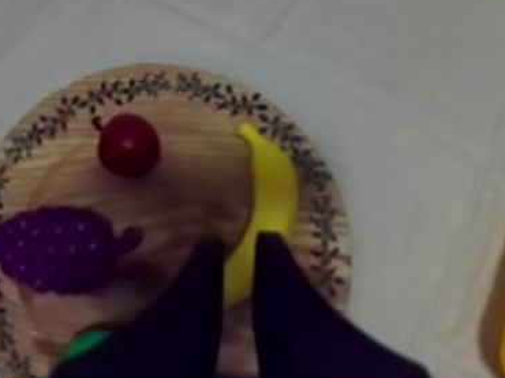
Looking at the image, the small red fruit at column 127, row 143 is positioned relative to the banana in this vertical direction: up.
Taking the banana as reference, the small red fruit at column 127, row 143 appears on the left side in the photo.
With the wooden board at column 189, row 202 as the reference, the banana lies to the right in the picture.
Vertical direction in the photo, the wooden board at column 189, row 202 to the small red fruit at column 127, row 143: up.
